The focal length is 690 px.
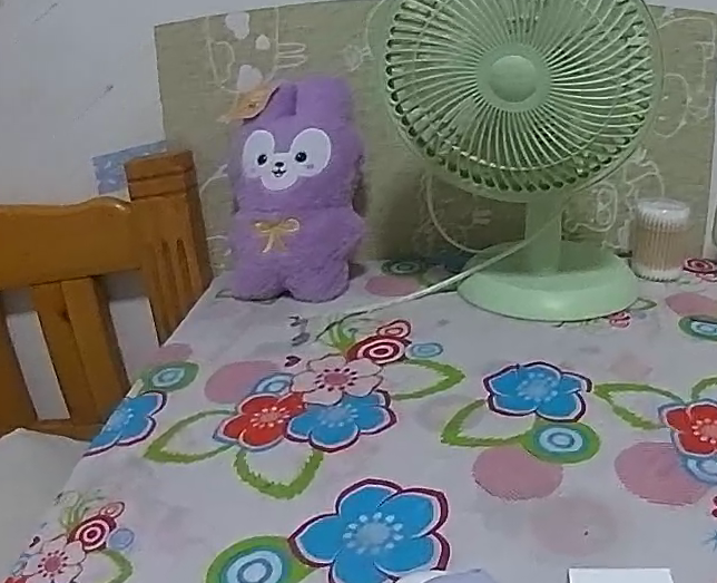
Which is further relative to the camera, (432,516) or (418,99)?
(418,99)

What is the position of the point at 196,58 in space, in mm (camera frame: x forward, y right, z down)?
(701, -179, -255)

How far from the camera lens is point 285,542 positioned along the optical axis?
34.8 cm

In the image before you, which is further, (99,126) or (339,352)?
(99,126)

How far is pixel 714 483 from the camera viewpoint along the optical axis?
1.143 ft

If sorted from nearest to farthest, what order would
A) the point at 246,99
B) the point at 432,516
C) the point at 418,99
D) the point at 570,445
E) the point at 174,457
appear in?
1. the point at 432,516
2. the point at 570,445
3. the point at 174,457
4. the point at 418,99
5. the point at 246,99

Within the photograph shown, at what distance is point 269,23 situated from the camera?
68.1cm

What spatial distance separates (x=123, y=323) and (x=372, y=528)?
1.820 ft

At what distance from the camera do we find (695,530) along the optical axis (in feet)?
1.03

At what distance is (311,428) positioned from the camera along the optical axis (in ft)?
1.48

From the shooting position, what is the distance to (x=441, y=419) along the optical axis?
0.44m

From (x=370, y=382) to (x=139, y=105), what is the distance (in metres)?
0.44

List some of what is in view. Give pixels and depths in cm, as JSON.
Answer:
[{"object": "purple plush", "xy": [294, 187], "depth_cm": 63.9}, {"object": "green desk fan", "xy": [522, 120], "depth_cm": 48.2}, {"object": "cotton-swab tub", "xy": [661, 237], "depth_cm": 63.6}]

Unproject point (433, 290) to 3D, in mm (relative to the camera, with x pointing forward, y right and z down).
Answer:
(656, 72, -1)

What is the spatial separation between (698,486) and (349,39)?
539 mm

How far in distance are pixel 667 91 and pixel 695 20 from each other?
0.09 metres

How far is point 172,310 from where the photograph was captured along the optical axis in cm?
75.6

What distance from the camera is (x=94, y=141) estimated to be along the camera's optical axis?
0.74 m
